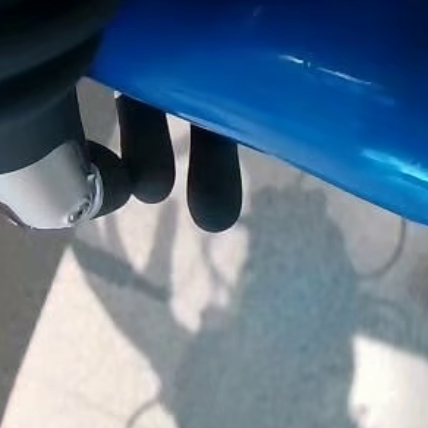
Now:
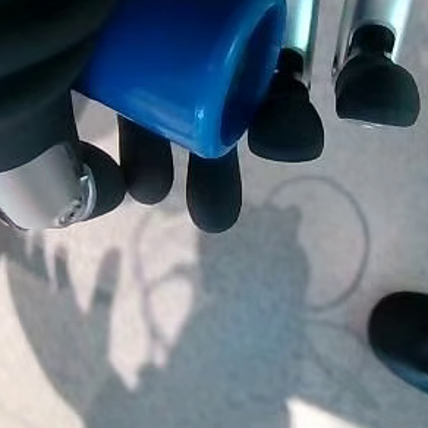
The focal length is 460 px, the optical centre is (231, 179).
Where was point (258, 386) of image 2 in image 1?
[330, 358]
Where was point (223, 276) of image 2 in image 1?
[282, 255]
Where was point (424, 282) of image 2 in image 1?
out of view
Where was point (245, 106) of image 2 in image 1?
moved
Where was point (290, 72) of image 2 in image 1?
moved
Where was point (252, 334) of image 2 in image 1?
[318, 309]
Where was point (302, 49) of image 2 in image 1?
moved
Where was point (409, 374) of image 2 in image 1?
out of view
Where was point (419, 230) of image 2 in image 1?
out of view
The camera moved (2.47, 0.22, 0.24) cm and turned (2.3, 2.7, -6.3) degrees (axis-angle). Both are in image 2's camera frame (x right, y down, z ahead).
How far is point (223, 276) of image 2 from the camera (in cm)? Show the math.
Same point in image 1: (282, 255)
Lens distortion: small
Without the rotation = (282, 255) rotated by (-2.3, -2.7, 6.3) degrees = (251, 278)
Shift in x = 251 - 223 = 28 px
Pixels from centre = 251 - 231 = 20 px
Depth = (focal length · move right - pixels from centre · move ahead) / shift = (460 · 2.47 - 20 · 0.24) / 28 = (1136.2 - 4.8) / 28 = 1131.4 / 28 = 40.4 cm
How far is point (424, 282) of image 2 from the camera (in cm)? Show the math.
Same point in image 1: out of view, so can't triangulate
Depth ≈ 39.6 cm
